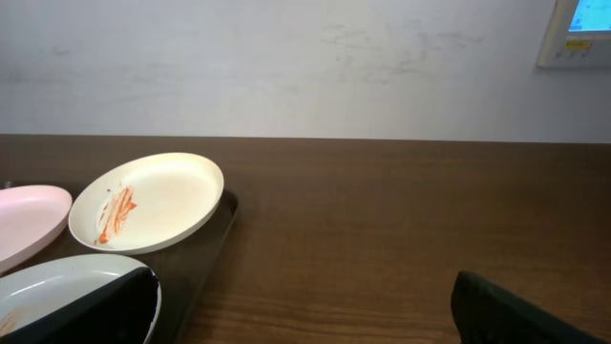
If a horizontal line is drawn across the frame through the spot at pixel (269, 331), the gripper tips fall above it.
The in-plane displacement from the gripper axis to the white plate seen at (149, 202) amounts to 207mm left and 139mm down.
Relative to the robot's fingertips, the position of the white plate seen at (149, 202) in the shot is higher.
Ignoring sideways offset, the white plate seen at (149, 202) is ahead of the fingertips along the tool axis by 285mm.
